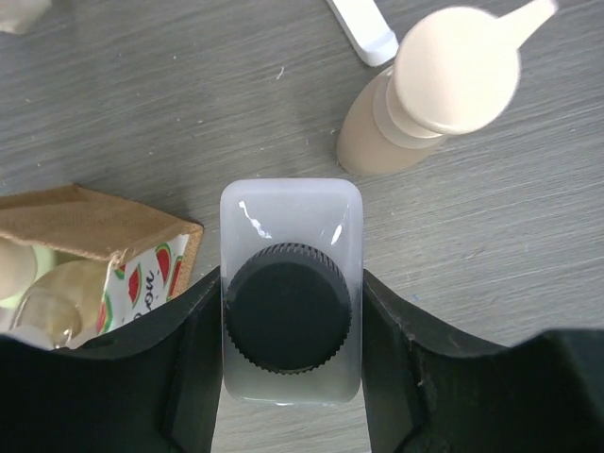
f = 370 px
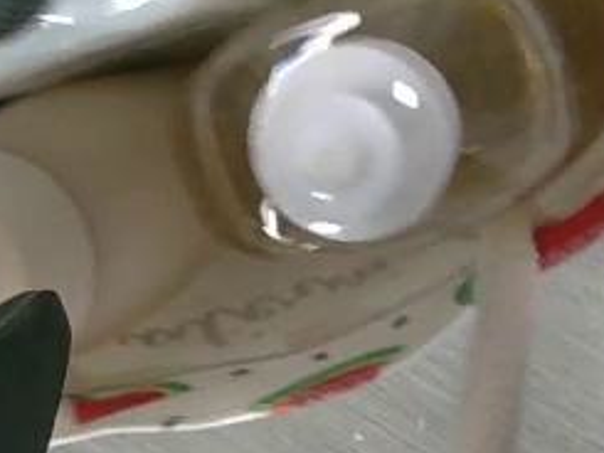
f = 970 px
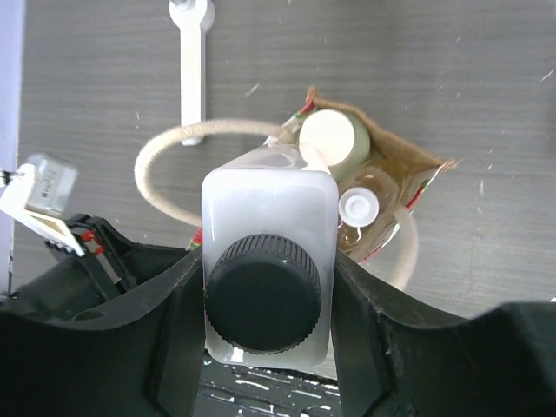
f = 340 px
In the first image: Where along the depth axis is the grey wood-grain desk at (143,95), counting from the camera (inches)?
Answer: 13.9 in.
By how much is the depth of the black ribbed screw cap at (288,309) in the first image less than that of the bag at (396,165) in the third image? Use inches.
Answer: 7.7 in.
